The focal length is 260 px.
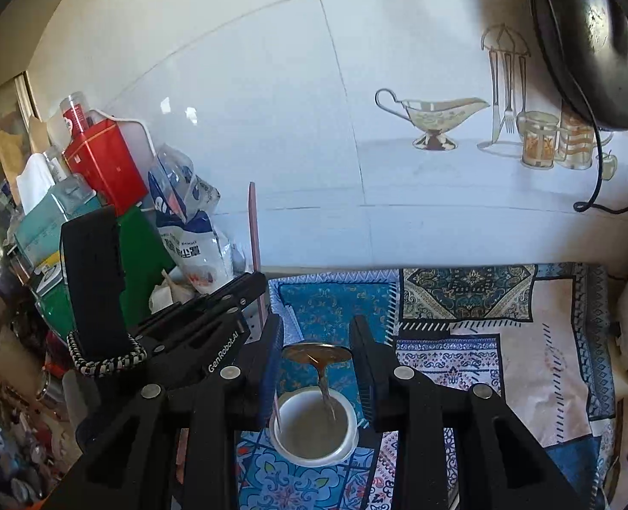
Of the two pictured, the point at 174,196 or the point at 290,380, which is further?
the point at 290,380

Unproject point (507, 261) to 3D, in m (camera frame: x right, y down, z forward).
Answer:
(0.310, 0.010, 0.340)

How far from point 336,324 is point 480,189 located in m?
0.30

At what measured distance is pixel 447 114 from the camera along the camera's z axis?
24.1 centimetres

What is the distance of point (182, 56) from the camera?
0.846 ft

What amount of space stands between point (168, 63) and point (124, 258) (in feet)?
1.13

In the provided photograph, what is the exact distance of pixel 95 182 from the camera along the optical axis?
14.05 inches

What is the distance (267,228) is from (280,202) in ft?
0.20

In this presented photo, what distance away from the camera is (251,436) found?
30.6cm

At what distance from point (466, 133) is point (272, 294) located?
384 mm

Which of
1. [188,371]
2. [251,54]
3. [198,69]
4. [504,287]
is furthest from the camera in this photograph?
[504,287]

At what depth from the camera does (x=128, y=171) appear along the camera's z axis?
0.41 m

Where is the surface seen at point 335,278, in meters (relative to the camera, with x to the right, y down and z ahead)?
(0.036, 0.040, 0.441)

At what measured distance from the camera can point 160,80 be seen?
0.945 ft

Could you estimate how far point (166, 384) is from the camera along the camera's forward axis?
0.286 ft

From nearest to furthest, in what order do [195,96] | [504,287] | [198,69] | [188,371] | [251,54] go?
[188,371]
[251,54]
[198,69]
[195,96]
[504,287]

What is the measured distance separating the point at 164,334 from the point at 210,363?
2.81 inches

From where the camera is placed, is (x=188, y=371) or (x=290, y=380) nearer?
(x=188, y=371)

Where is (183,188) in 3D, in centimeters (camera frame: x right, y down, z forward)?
(-16.6, -8.5, 30.0)

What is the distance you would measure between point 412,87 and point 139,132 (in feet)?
1.46

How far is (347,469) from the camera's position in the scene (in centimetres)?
24.9

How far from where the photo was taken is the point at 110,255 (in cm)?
8.6

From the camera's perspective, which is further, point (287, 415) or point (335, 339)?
point (335, 339)
